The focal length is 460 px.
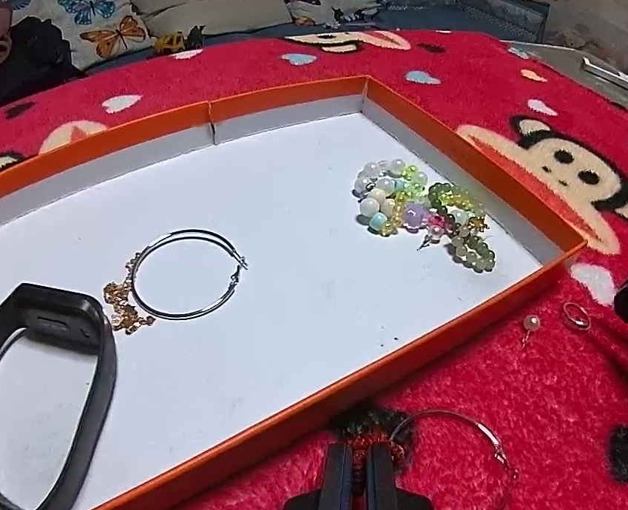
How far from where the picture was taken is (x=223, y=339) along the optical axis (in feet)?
0.571

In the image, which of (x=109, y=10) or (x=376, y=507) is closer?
(x=376, y=507)

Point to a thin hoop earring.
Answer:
[186, 276]

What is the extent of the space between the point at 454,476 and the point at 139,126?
0.773 feet

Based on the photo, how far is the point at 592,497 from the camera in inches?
5.16

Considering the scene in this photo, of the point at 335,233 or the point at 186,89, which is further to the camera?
the point at 186,89

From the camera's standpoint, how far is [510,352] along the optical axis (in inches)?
7.20

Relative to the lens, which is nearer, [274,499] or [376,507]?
[376,507]

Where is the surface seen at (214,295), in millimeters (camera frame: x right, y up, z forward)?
(-42, -16, 190)

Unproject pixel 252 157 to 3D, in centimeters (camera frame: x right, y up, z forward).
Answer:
(-3.7, 5.8, 26.5)

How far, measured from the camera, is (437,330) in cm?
14.8

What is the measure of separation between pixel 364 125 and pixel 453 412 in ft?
0.698

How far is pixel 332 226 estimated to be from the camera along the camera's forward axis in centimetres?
22.7

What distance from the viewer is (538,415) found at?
0.160 metres

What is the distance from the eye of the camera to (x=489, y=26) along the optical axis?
1.856 metres

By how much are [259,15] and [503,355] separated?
5.664 feet

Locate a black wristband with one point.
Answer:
(44, 408)

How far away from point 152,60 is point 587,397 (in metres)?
0.441

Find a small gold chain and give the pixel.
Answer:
(126, 304)

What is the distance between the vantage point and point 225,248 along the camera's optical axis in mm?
210
